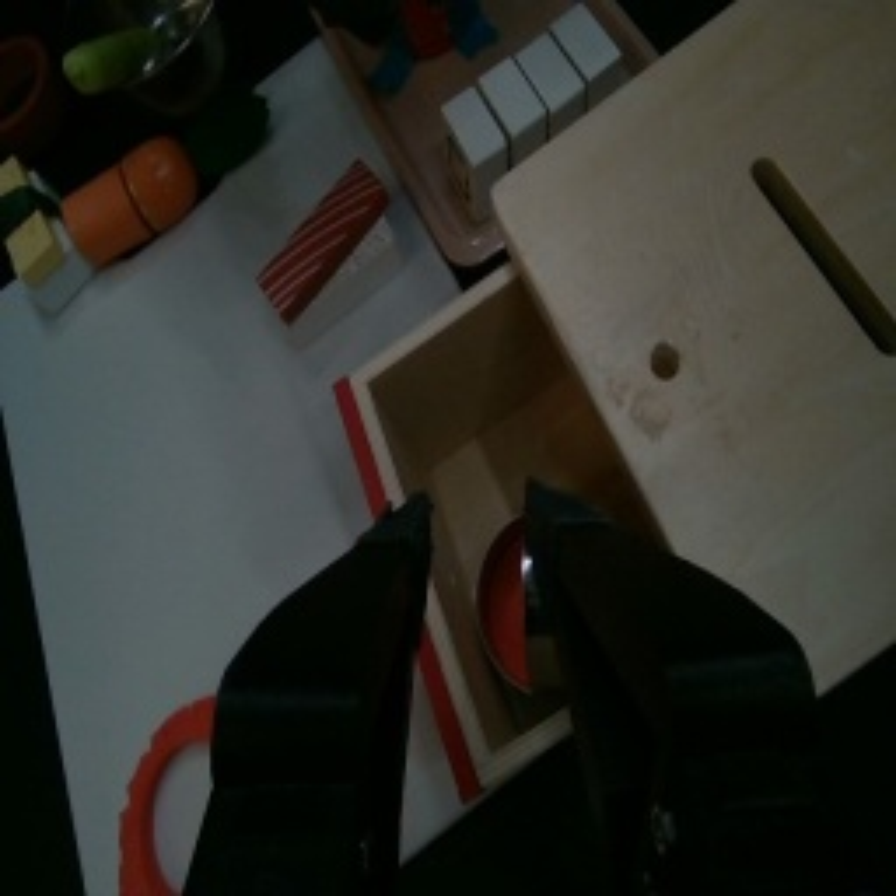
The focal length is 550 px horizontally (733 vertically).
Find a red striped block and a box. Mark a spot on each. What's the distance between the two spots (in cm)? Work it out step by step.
Red striped block: at (358, 197), depth: about 30.4 cm
Box: at (481, 400), depth: about 25.3 cm
Difference across the image: about 10.9 cm
Depth difference = 30.4 - 25.3 = 5.1 cm
Straight-line distance = sqrt(difference across the image^2 + depth difference^2) = sqrt(10.9^2 + 5.1^2) = 12.0 cm
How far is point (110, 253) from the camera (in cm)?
37.2
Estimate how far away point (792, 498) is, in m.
0.150
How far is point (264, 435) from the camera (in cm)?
31.1
